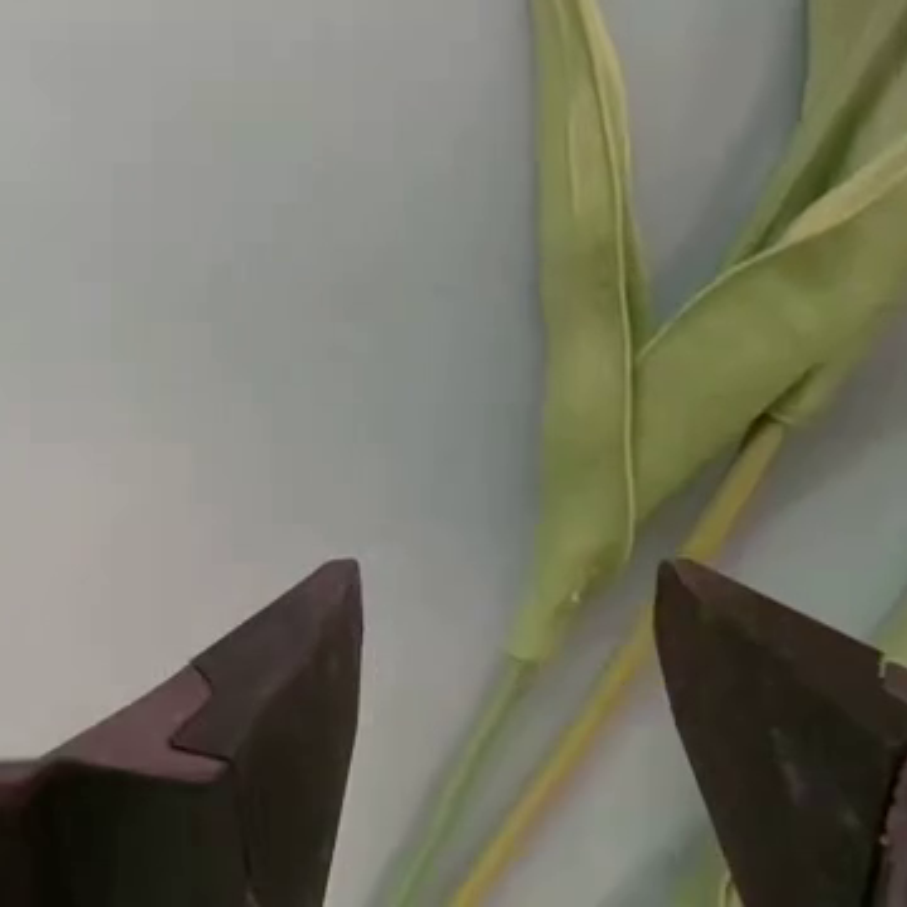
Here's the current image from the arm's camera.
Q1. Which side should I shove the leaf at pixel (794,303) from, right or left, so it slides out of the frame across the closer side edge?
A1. Left.

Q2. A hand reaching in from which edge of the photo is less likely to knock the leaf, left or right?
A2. Left.

